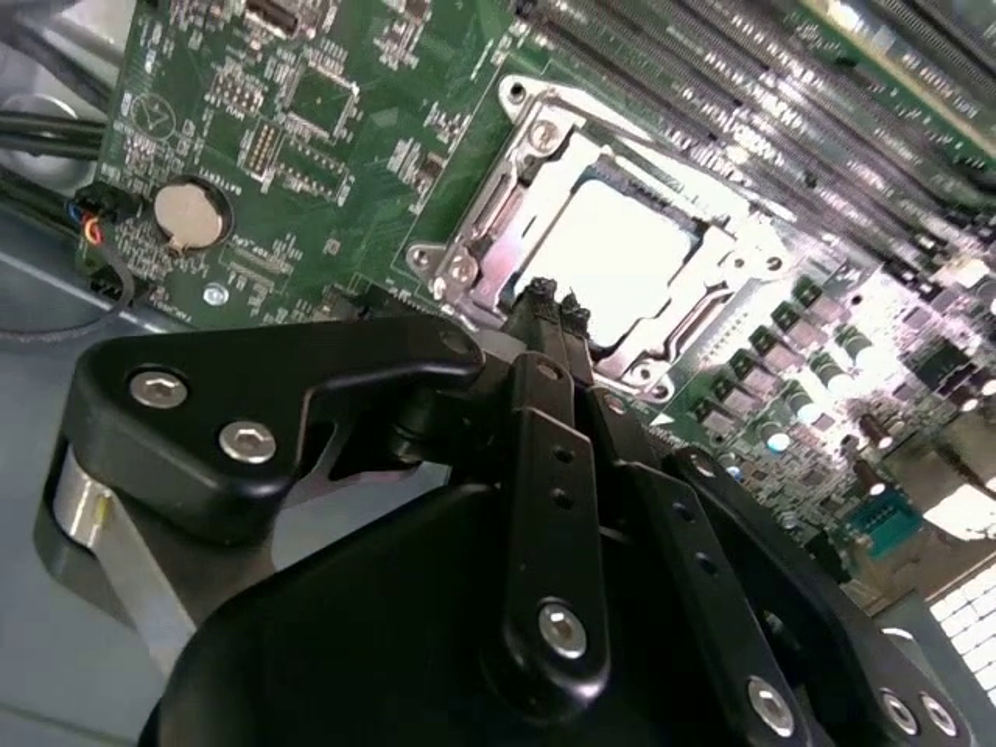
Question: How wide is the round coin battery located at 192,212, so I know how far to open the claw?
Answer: About 2.3 centimeters.

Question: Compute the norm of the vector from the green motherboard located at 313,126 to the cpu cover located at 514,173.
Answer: About 5.8 centimeters.

